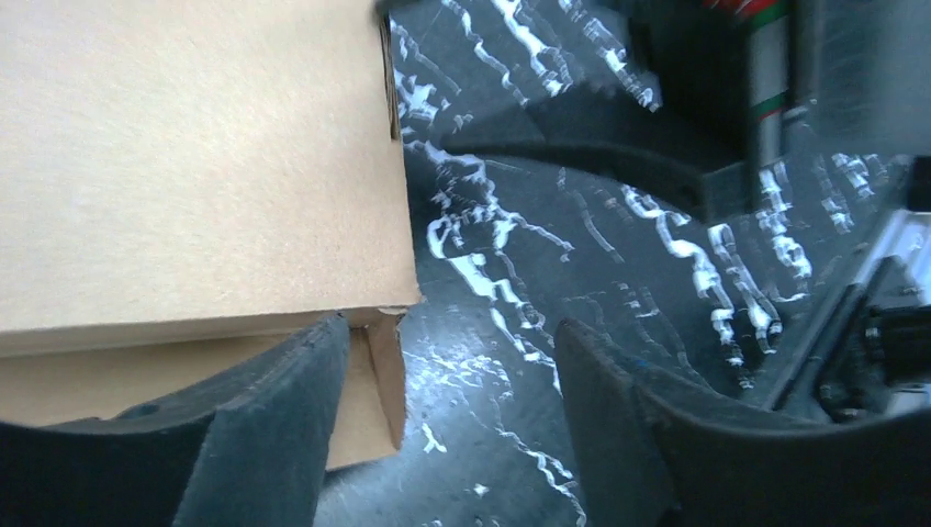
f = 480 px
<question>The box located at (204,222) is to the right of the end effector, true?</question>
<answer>no</answer>
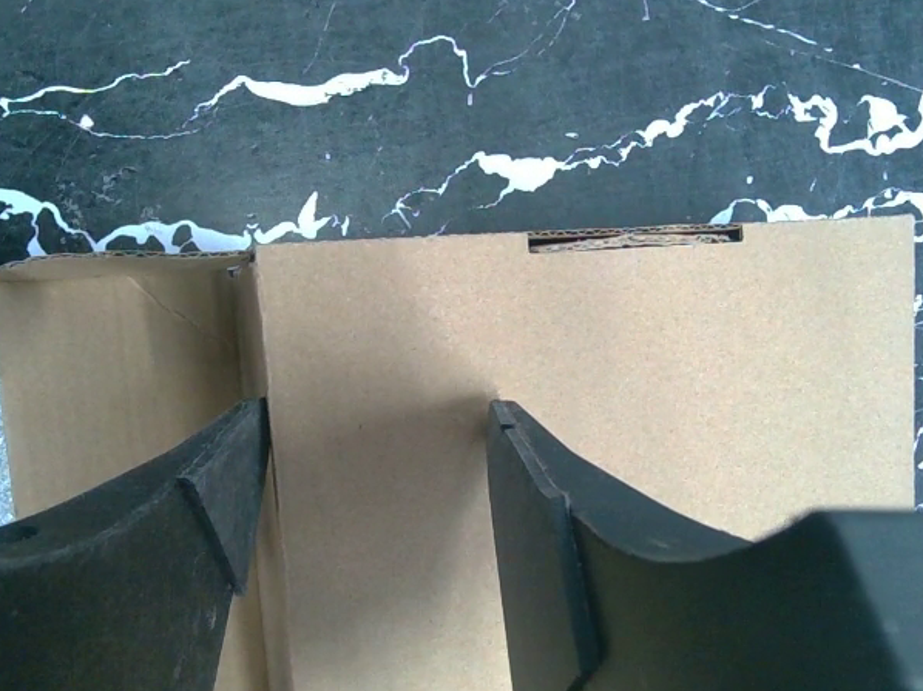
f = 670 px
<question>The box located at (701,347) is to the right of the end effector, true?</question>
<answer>yes</answer>
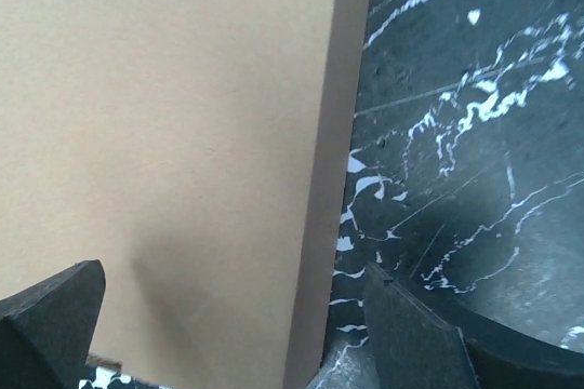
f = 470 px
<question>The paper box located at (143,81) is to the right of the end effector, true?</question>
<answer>no</answer>
